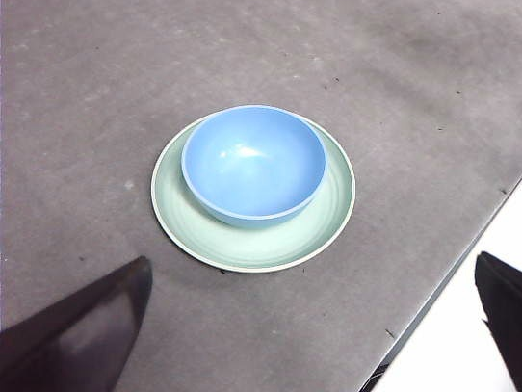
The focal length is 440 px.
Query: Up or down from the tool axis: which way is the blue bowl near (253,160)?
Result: down
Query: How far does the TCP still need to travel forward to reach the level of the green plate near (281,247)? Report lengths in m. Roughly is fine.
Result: about 0.26 metres
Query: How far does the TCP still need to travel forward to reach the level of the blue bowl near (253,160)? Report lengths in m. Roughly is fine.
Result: about 0.34 metres
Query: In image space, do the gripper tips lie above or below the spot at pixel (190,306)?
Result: above
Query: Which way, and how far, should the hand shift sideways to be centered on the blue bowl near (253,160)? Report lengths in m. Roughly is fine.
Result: left: 0.07 metres
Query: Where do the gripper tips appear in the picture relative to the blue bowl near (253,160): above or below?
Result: below
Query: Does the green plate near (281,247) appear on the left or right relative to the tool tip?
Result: left
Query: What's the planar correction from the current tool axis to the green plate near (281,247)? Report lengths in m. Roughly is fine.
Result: left: 0.03 metres, down: 0.15 metres
